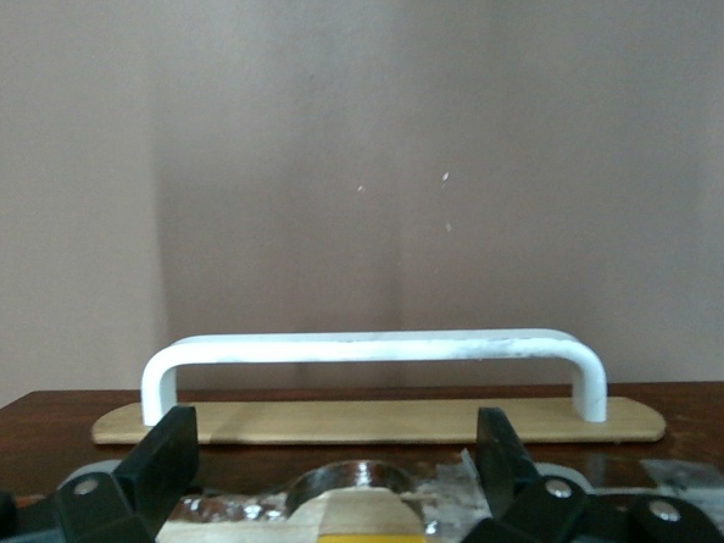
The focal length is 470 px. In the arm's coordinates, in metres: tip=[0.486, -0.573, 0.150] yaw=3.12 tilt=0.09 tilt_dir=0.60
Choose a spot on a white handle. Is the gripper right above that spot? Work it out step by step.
White handle: pixel (374, 348)
Where the gripper would land: (367, 313)
Error right in the image ≈ 0.012 m
Error up in the image ≈ 0.015 m (measured parallel to the ground, though from here the point appears below the landing spot)
Image right, in the arm's axes = (cos(yaw), sin(yaw)) = (cos(3.12), sin(3.12)) = (-1.000, 0.022)
Image up, in the arm's axes = (-sin(yaw), cos(yaw)) = (-0.022, -1.000)
Move = error right * image right + error up * image up = 0.012 * (-1.000, 0.022) + 0.015 * (-0.022, -1.000) = (-0.012, -0.015) m
Goal = tip + move = (0.486, -0.573) + (-0.012, -0.015) = (0.474, -0.588) m
Distance to move = sqrt((-0.012)^2 + (-0.015)^2) = 0.019 m
Lined up (within 0.02 m)? 0.019 < 0.02, so yes
